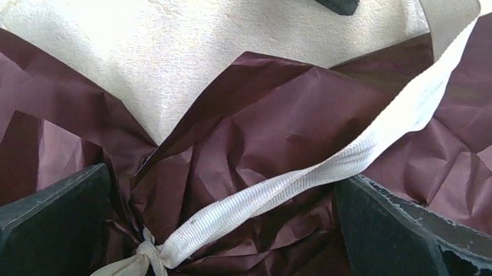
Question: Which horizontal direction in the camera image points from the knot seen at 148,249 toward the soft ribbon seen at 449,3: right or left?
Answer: right

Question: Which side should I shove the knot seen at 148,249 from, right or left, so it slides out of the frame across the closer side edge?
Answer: right

